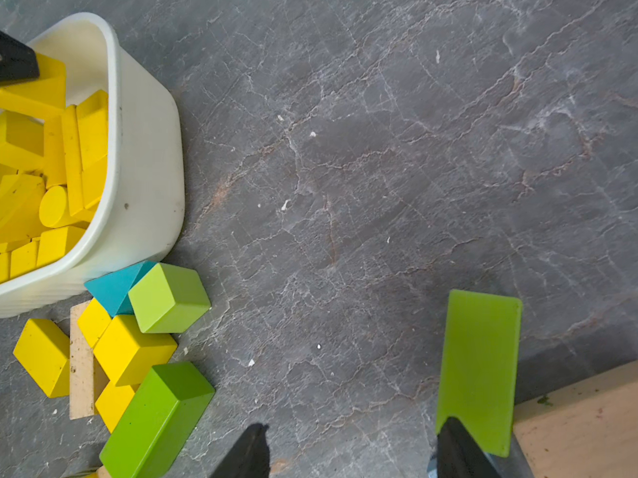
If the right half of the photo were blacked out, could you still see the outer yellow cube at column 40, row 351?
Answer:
yes
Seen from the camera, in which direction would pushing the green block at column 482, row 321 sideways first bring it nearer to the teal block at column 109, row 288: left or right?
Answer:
left
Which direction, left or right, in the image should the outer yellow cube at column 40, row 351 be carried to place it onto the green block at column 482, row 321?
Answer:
right
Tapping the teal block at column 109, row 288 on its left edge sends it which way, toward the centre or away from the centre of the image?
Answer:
toward the centre
